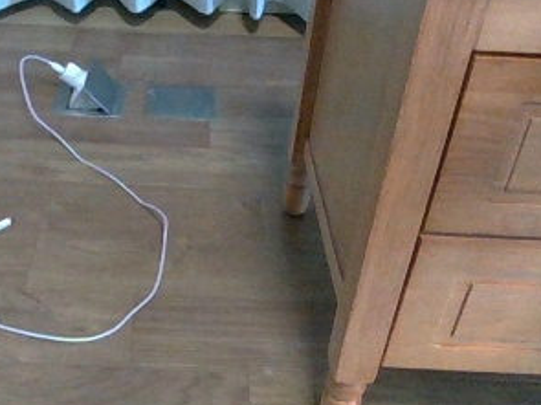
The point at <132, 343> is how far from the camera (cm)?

Somewhere near 81.2 cm.

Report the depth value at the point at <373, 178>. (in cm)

56.9 cm.

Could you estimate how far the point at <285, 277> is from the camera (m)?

The point at <285, 277> sits about 0.932 m away.

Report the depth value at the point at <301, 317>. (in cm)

Its depth is about 87.6 cm.

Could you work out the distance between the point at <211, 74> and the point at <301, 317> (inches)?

About 25.8 in.

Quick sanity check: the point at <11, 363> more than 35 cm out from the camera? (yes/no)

Yes.

